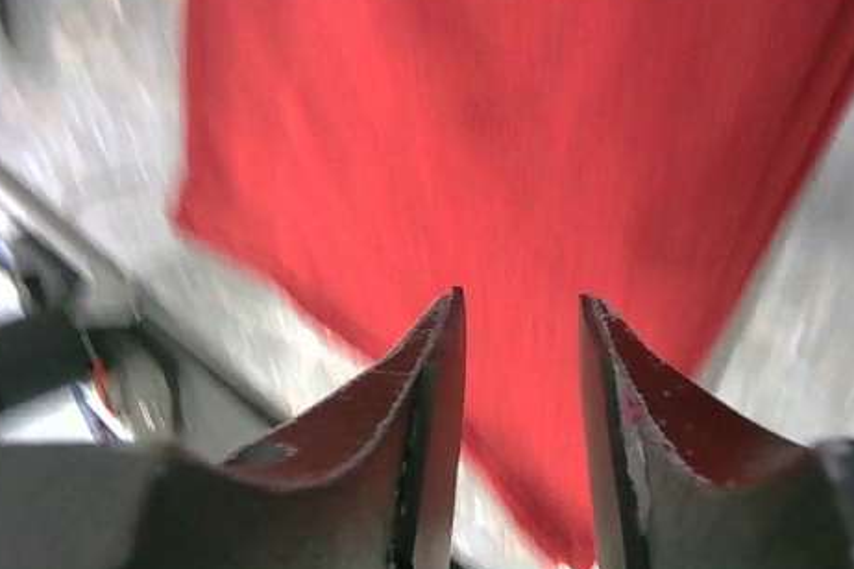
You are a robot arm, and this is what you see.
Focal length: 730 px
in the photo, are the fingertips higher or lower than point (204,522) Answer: Higher.
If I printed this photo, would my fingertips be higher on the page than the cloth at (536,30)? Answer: No.
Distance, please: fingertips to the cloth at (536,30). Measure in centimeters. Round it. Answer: 9 cm.
